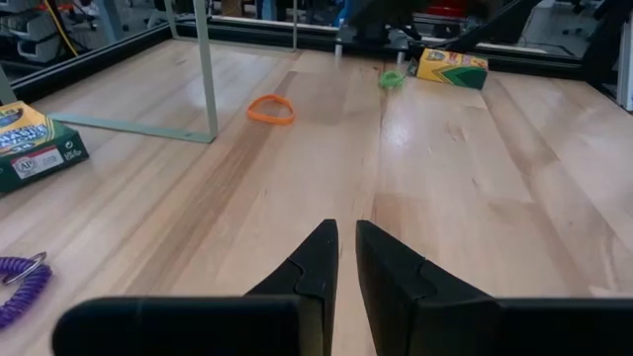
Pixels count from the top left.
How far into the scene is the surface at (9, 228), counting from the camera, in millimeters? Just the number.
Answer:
213
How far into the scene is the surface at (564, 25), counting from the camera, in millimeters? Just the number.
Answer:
3478
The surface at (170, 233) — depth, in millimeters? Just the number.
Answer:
218
